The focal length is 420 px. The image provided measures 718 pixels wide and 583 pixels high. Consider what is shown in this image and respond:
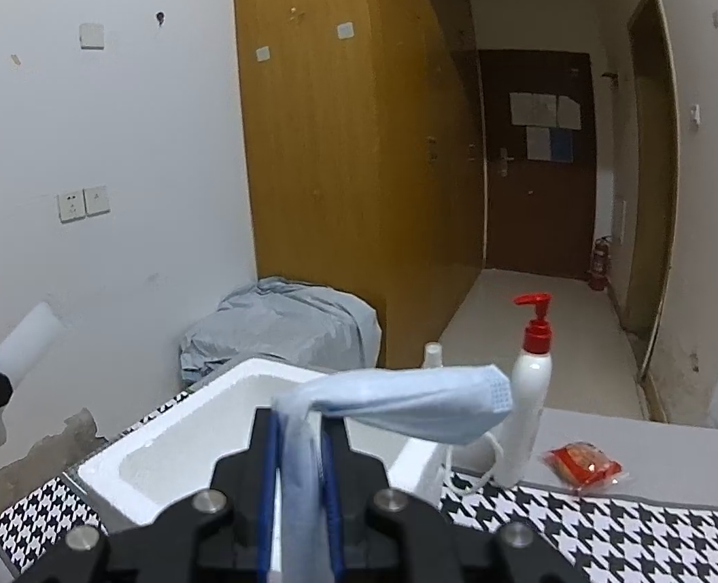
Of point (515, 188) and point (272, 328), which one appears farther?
point (515, 188)

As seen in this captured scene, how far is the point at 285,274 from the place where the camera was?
5.664ft

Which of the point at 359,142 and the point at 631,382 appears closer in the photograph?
the point at 359,142

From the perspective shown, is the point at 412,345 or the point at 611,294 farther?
the point at 611,294

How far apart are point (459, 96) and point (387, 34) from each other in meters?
1.376

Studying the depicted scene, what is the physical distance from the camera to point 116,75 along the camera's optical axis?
100.6cm

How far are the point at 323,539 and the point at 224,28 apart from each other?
1790 millimetres

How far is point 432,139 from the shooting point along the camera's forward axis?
6.495ft

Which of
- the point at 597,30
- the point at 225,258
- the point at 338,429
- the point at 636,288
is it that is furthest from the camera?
the point at 597,30

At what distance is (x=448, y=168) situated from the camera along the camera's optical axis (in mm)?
2321

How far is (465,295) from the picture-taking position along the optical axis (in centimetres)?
314.4

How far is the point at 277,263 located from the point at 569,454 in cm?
147.7

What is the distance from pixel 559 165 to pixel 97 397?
3.734m

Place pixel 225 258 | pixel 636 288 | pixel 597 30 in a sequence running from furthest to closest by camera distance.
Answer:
pixel 597 30, pixel 636 288, pixel 225 258

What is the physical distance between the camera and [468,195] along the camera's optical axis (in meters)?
2.940

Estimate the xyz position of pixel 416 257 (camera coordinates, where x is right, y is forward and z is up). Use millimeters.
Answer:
(262, 1878, 152)

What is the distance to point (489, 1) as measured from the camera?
302.2cm

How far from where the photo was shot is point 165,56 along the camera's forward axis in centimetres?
115.9

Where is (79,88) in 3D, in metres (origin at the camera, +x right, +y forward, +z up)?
(-0.778, 0.900, 0.611)

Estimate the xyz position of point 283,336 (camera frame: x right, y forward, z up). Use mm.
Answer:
(-244, 1325, -144)

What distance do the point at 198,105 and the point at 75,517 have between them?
1.415 meters

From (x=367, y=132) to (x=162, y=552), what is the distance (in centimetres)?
146.0

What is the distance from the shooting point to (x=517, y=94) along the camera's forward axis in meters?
3.259
